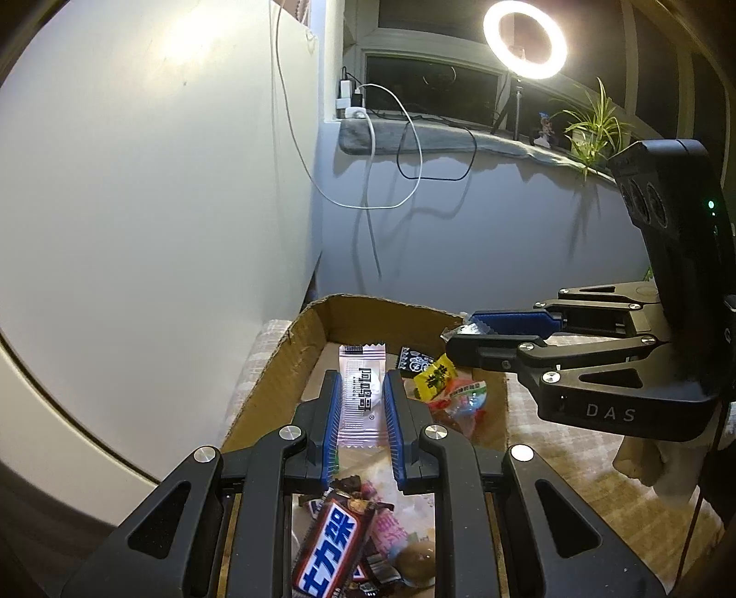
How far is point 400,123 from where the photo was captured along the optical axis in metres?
0.504

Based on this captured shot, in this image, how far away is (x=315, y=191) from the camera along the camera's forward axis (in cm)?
57.0

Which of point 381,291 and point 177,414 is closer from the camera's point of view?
point 177,414

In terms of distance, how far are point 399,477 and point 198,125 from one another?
0.783ft

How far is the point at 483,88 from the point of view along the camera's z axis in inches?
37.92

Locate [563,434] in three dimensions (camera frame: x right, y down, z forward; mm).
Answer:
(198, 127, 205)

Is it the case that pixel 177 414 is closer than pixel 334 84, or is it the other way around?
pixel 177 414

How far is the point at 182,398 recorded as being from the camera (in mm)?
170

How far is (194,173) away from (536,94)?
3.871 ft

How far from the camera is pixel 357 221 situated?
663 millimetres

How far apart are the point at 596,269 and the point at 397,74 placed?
115.7 centimetres

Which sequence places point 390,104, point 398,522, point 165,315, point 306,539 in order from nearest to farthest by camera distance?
point 306,539
point 398,522
point 165,315
point 390,104

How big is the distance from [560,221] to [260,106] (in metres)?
0.734

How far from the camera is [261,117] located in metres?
0.251

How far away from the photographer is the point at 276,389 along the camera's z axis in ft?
0.667

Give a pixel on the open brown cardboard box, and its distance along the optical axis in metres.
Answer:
(276,373), 0.205 metres

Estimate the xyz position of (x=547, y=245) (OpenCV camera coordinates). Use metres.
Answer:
(0.507, -0.164, 0.646)

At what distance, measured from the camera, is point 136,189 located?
0.110 metres

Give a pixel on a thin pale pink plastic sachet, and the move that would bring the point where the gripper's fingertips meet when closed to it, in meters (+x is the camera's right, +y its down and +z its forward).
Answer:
(361, 391), offset (0.000, 0.002, -0.014)
